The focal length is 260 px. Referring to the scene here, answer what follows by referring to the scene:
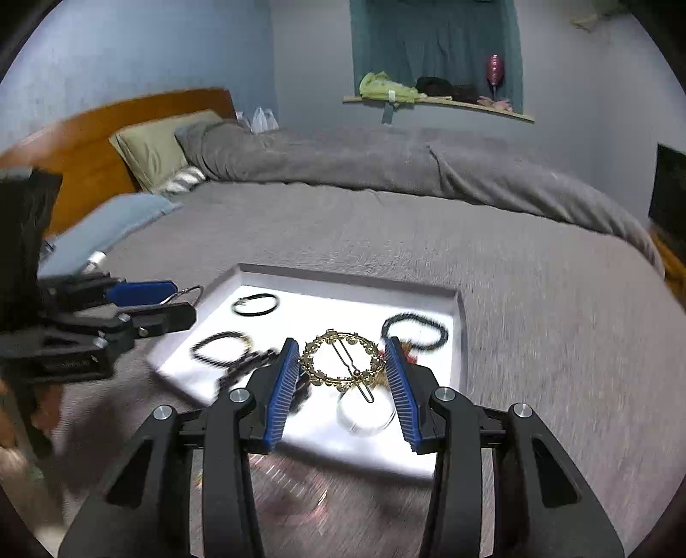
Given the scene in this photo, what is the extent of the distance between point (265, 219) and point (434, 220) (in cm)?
36.5

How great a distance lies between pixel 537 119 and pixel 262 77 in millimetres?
2337

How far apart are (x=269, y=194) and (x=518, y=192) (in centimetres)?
69.1

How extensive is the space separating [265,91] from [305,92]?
363 millimetres

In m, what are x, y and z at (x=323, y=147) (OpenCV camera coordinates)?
(-0.059, -0.473, 0.846)

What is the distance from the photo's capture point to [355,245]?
1.434 feet

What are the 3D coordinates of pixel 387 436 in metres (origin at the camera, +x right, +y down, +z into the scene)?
(0.036, 0.116, 0.173)

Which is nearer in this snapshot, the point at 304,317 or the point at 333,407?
the point at 333,407

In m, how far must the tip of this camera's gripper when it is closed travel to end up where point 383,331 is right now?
0.142

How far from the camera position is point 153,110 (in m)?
0.919

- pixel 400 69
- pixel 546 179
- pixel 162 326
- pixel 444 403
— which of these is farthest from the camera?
pixel 400 69

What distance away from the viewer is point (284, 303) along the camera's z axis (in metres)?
0.323

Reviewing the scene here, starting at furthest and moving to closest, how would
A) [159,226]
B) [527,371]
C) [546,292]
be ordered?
[159,226]
[546,292]
[527,371]

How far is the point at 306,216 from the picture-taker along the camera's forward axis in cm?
56.0

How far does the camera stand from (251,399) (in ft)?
0.239

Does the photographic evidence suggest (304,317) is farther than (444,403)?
Yes

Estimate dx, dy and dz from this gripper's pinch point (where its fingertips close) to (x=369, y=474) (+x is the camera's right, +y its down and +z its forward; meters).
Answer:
(0.019, 0.092, 0.013)

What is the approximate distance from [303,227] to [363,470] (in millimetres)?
451

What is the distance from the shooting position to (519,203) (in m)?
0.536

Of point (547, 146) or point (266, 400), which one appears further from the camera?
point (547, 146)

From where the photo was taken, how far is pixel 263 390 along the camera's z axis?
0.081m

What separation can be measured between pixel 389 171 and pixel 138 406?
728mm

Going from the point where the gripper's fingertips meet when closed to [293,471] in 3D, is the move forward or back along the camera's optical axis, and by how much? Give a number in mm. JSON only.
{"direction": "forward", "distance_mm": 21}

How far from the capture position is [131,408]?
0.182 meters

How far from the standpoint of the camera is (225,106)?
1388 mm

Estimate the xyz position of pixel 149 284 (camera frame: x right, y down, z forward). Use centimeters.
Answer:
(-14.6, 0.2, 16.5)

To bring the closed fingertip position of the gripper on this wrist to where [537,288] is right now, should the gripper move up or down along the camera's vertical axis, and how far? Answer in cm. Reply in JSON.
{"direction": "up", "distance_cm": 2.6}
